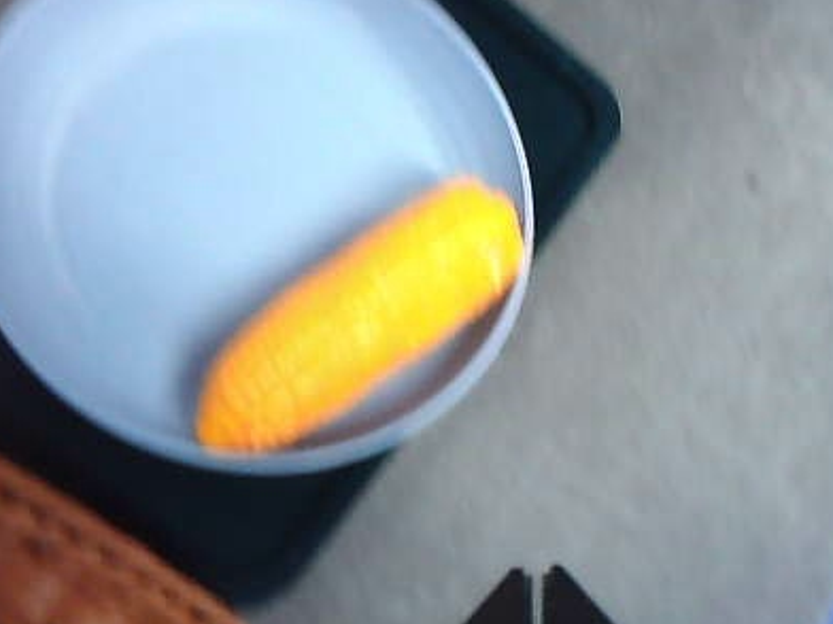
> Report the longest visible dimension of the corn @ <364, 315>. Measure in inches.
around 6 in
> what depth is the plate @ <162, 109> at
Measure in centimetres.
around 38 cm
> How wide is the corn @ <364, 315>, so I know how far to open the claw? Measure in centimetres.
around 5 cm
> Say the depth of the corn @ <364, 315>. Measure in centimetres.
around 34 cm
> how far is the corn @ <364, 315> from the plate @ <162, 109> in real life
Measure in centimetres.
around 12 cm
